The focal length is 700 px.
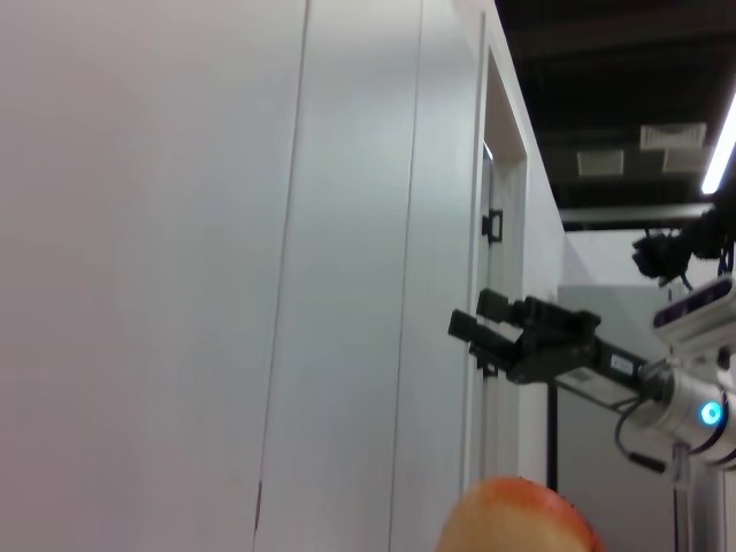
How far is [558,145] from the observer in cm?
428.3

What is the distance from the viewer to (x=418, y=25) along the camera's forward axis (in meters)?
1.015

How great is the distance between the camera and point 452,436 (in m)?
1.209

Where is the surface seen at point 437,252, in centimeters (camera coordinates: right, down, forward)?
(12.3, -4.3, 111.7)

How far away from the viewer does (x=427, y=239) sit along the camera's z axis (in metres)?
1.067

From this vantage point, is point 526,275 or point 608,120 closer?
point 526,275

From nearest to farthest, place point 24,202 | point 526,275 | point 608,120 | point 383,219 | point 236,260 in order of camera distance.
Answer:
point 24,202
point 236,260
point 383,219
point 526,275
point 608,120

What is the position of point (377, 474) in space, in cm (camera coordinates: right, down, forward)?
(2.2, 25.0, 89.7)

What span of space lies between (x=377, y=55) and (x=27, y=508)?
65.7 centimetres

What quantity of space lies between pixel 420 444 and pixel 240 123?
622mm

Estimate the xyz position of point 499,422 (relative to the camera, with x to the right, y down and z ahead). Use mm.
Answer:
(406, 419, 2050)

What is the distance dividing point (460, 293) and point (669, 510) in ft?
5.449

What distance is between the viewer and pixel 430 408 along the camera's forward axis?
1.097 metres

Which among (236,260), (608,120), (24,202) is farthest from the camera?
(608,120)

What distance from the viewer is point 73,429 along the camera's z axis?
453mm

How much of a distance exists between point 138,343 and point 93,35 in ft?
0.676

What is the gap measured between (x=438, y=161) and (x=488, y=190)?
101.7cm

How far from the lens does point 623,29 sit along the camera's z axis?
10.671 feet

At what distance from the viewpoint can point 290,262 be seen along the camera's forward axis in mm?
681

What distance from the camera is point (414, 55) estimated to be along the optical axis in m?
1.001

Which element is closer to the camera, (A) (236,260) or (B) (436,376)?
(A) (236,260)

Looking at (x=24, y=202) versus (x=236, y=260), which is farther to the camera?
(x=236, y=260)
